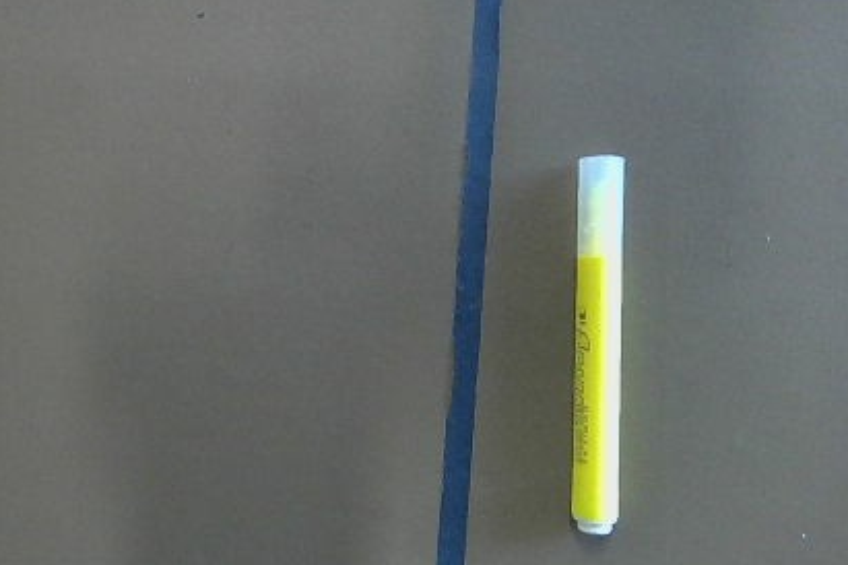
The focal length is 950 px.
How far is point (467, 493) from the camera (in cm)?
35.2
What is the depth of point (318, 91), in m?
0.362
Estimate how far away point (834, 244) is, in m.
0.335
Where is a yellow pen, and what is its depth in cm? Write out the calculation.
Position in the image: (597, 370)
Opposite edges: (594, 535), (601, 155)
Size in pixels = sqrt((601 - 594)**2 + (535 - 155)**2) = 380 px
Physical size ~ 13.3 cm
Depth = focal length * physical size / size in pixels = 950 * 13.3 / 380 = 33.2 cm
